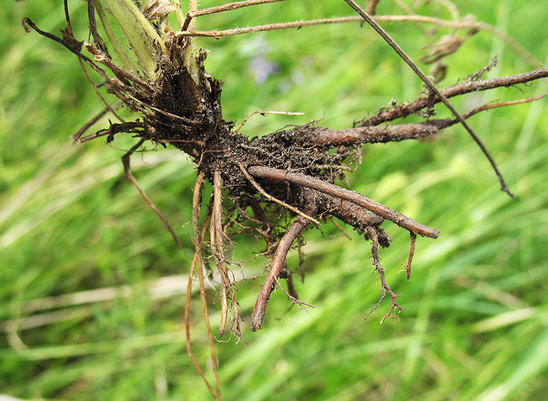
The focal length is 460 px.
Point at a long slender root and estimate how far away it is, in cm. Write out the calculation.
Pixel: (279, 265)
Endpoints: (251, 328), (312, 204)
Size in pixels = sqrt((312 - 251)^2 + (328 - 204)^2) = 138 px
Actual size ≈ 4.1 cm
Distance from the camera = focal length * actual size / size in pixels = 460 * 4.1 / 138 = 13.7 cm
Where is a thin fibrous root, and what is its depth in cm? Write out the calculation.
Pixel: (222, 259)
Endpoints: (214, 172), (237, 337)
Size in pixels = sqrt((237 - 214)^2 + (337 - 172)^2) = 167 px
Actual size ≈ 5.1 cm
Distance from the camera = focal length * actual size / size in pixels = 460 * 5.1 / 167 = 14.0 cm
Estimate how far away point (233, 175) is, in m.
0.149
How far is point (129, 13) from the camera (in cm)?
12.9
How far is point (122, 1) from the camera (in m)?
0.128
